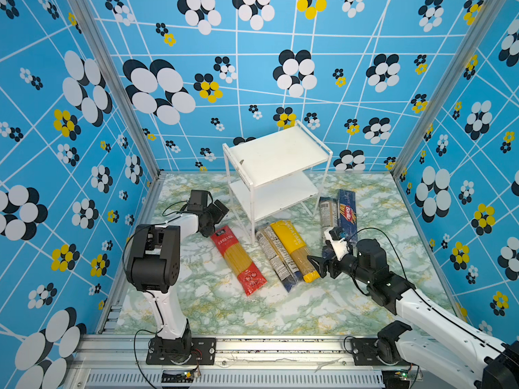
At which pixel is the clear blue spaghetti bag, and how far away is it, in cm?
(270, 244), 94.2 cm
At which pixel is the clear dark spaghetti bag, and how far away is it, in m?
(329, 207), 1.055 m
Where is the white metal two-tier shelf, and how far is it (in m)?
(269, 173), 0.766 m
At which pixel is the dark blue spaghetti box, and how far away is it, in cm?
(344, 197), 108.3 cm
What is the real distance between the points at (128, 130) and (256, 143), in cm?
56.2
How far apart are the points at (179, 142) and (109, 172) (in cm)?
33.2
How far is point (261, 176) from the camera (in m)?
0.756
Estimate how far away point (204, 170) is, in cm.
127.6
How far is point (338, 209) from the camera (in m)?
1.056
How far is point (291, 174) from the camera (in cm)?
76.8
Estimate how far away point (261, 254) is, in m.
0.956
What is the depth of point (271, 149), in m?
0.829
